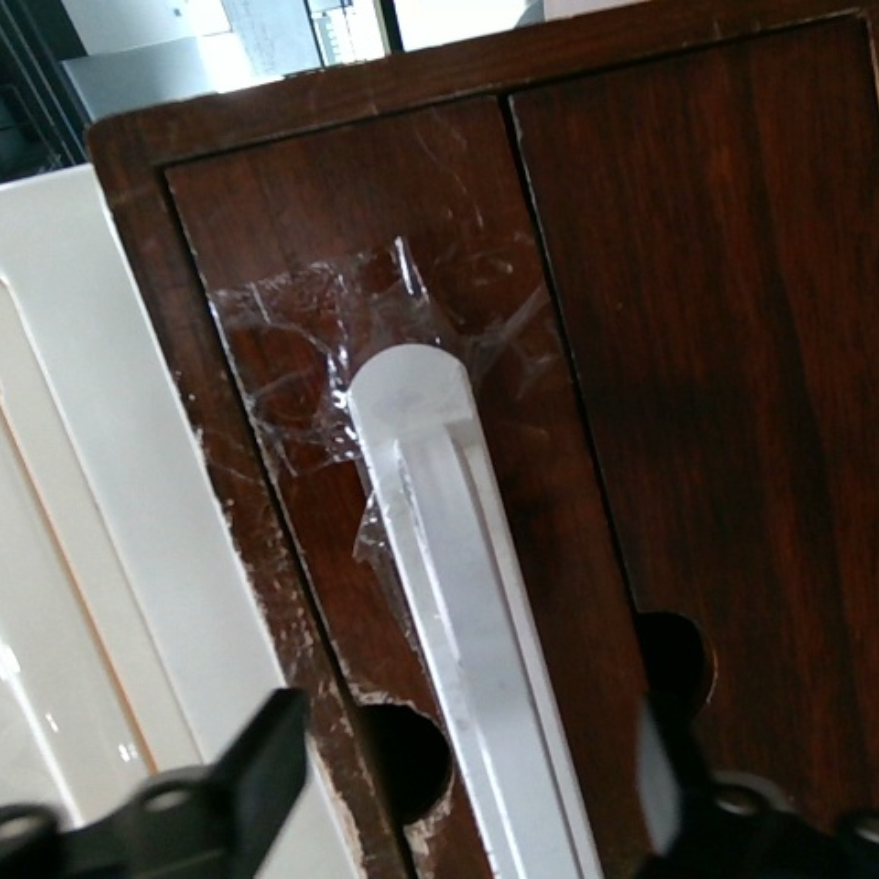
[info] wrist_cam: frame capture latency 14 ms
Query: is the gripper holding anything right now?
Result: no, its jaws look open
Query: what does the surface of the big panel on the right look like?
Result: it's dark reddish brown with a streaky wood grain.
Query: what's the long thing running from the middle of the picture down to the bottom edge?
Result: a white handle
Query: At what distance from the camera does the long white bar handle at pixel (449, 552) appear? I need it in meters. A rough figure will do. Format: JSON
Result: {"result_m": 0.17}
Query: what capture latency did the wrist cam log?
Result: it logged a capture latency of 14 ms.
Query: Sighting down the gripper, is the long white bar handle at pixel (449, 552) within 0.05 m of that line? Format: JSON
Result: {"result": true}
